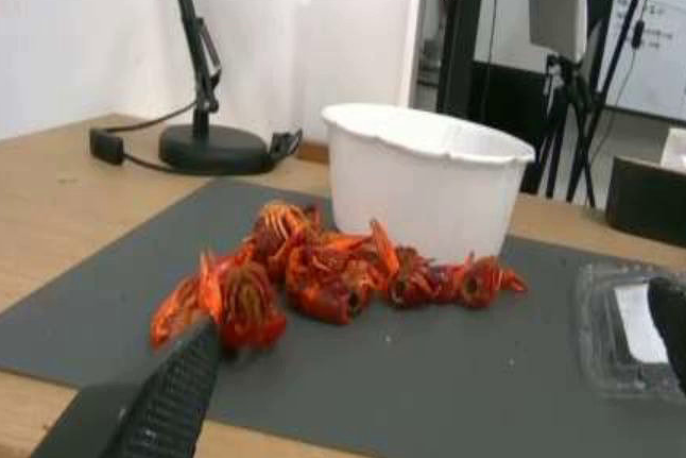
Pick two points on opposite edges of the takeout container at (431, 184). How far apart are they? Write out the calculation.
Real span ≈ 18.1 cm
Endpoints: (329, 155), (512, 208)
Span in pixels = sqrt((512 - 329)^2 + (208 - 155)^2) = 191 px
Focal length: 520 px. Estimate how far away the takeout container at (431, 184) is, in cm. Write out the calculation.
Depth = focal length * real span / span in pixels = 520 * 18.1 / 191 = 49.3 cm
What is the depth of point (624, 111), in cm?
246.9
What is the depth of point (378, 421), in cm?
30.0
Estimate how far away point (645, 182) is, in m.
0.72
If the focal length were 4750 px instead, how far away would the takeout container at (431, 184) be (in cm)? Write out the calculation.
Depth = focal length * real span / span in pixels = 4750 * 18.1 / 191 = 450.1 cm
